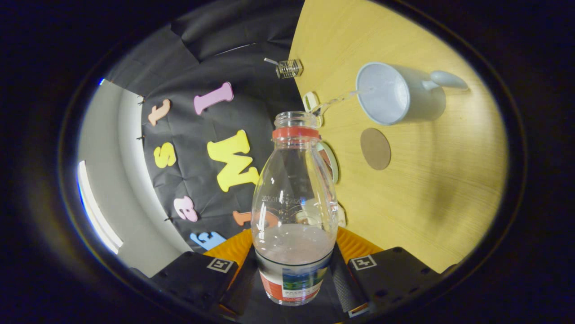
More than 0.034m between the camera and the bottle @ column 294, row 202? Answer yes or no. yes
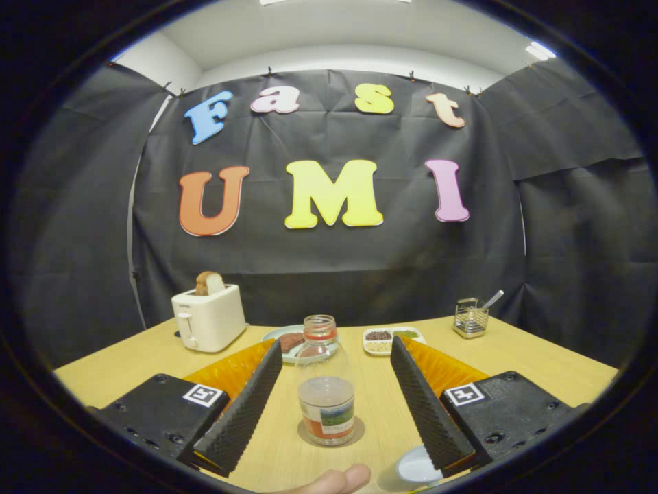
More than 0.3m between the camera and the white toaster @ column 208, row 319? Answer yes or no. yes
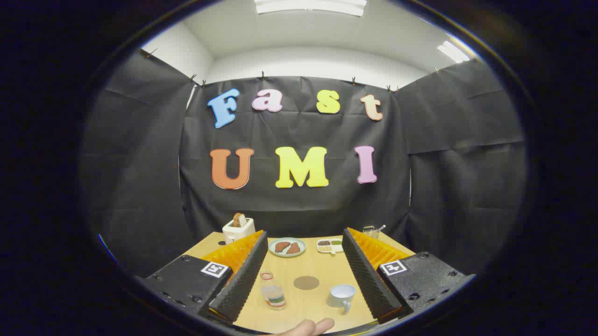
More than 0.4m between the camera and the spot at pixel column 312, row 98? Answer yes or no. yes
